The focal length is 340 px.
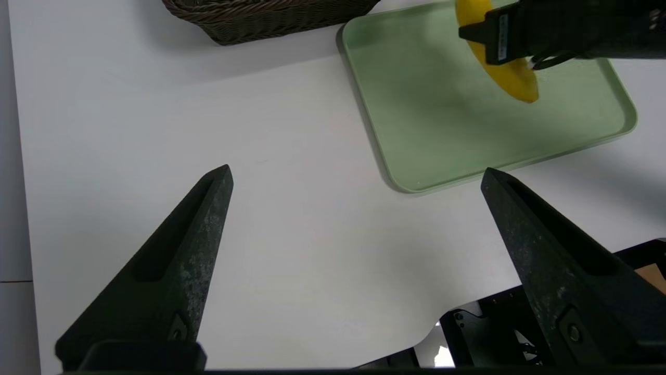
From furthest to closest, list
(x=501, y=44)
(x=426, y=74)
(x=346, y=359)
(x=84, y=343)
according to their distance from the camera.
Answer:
(x=426, y=74) → (x=346, y=359) → (x=501, y=44) → (x=84, y=343)

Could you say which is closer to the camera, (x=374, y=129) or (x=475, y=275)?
(x=475, y=275)

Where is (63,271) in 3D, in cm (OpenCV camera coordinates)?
(-30.4, 9.2, 37.5)

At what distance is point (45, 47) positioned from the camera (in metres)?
0.45

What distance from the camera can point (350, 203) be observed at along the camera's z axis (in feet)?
1.38

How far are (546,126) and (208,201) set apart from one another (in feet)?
1.67

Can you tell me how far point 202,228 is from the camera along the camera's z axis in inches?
3.60

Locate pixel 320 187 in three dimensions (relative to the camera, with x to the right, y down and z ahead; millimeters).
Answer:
(-15, -3, 423)

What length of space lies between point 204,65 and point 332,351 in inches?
15.81

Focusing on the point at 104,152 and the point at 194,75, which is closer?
the point at 104,152

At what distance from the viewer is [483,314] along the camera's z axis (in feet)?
1.56

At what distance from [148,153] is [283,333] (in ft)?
0.90

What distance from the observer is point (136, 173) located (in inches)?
16.18

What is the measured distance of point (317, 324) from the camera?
14.90 inches

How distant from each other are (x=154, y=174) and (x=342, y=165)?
9.23 inches

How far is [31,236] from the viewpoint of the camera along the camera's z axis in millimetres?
383

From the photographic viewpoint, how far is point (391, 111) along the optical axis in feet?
1.50

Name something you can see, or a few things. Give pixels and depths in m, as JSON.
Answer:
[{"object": "tray", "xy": [415, 130], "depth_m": 0.452}, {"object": "banana", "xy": [508, 78], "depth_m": 0.353}]
